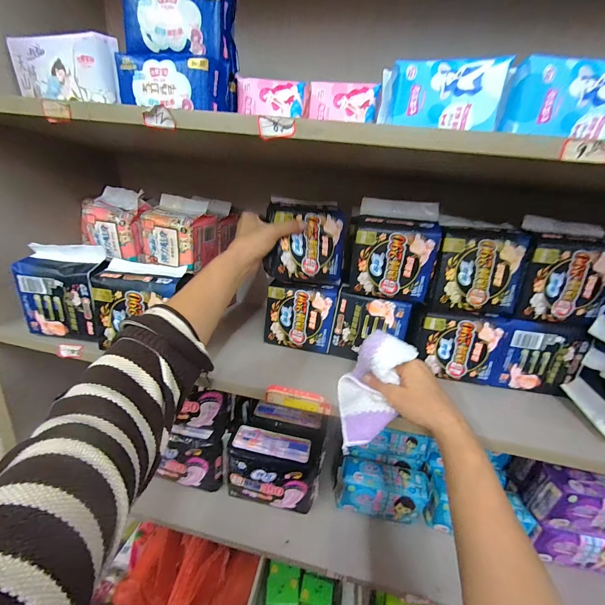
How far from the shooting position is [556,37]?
72.1 centimetres

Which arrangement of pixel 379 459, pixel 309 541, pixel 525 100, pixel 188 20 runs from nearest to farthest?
pixel 525 100 < pixel 188 20 < pixel 309 541 < pixel 379 459

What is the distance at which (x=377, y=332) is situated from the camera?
37.0cm

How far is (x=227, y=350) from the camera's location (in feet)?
1.479

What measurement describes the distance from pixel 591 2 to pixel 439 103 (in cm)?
78.3

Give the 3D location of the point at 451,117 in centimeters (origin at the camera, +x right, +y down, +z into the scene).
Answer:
(16.2, -20.1, 30.7)

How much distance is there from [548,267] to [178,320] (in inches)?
18.37

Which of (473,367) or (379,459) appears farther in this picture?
(379,459)

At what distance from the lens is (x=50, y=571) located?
142 mm

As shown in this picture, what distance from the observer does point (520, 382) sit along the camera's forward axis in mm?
436

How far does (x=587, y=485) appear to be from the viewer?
45.6 centimetres

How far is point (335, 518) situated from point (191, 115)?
0.675 m

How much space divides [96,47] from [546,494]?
3.073 feet

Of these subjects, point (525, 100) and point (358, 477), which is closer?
point (525, 100)

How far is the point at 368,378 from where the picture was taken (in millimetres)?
380

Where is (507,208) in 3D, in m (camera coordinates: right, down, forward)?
(0.302, -0.139, 0.416)

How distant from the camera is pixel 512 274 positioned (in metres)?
0.390

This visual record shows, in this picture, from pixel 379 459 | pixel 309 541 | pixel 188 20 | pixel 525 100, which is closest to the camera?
pixel 525 100

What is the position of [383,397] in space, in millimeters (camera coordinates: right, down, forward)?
(103, 121, 361)

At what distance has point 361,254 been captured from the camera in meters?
0.407

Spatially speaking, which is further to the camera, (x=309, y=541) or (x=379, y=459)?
(x=379, y=459)

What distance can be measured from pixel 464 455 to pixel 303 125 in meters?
0.363

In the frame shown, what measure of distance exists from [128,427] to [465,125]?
43.8cm
